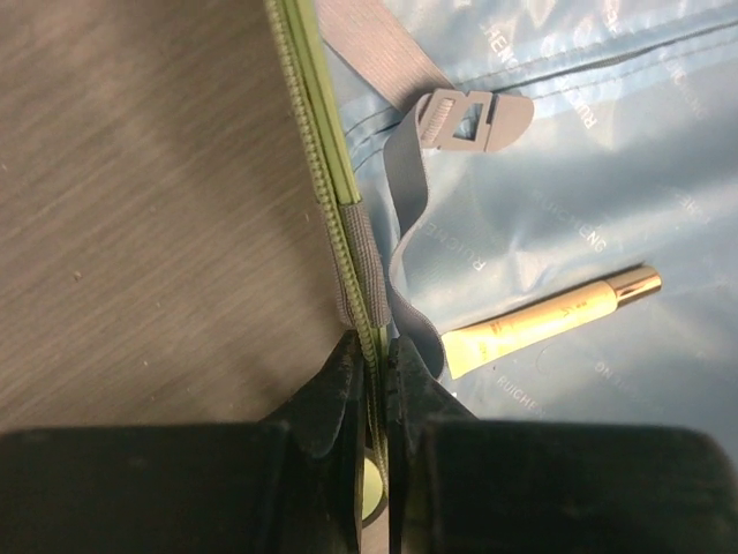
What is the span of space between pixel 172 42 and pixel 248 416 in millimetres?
184

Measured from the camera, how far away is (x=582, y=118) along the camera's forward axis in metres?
0.238

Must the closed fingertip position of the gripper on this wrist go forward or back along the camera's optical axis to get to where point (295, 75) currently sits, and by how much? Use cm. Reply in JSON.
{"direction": "back", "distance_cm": 4.6}

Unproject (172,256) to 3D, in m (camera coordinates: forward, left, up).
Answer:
(0.225, 0.088, 0.009)

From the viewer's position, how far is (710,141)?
0.820ft

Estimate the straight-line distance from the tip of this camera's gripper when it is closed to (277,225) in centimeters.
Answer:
10.1

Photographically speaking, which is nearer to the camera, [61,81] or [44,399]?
[61,81]

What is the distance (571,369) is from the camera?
0.278 m

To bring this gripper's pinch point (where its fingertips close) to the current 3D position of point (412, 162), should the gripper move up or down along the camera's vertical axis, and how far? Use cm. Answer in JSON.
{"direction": "up", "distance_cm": 6.8}

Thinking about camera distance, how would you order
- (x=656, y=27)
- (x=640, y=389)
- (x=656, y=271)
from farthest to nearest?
(x=640, y=389)
(x=656, y=271)
(x=656, y=27)

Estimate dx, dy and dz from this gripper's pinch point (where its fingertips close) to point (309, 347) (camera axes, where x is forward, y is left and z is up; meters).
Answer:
(0.113, 0.033, -0.018)

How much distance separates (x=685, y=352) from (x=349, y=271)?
0.873 feet

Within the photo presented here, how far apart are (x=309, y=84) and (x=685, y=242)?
0.249 metres

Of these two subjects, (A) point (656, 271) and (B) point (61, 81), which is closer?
(B) point (61, 81)

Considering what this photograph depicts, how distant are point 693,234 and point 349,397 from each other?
25.5cm

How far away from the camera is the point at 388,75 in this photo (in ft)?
0.676

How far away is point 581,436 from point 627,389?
11.67 inches

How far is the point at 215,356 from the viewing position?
251 mm

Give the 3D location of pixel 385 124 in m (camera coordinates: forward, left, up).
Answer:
(0.219, -0.008, 0.067)

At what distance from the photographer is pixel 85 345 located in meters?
0.234

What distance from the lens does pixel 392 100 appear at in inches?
8.36

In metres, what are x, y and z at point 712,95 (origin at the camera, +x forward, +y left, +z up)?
(0.242, -0.171, 0.091)

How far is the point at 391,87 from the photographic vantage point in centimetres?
20.9

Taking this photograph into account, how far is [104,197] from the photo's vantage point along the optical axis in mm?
209

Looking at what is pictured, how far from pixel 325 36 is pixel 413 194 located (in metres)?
0.072

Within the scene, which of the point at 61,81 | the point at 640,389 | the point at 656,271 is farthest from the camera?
the point at 640,389

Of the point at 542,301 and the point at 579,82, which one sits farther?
the point at 542,301
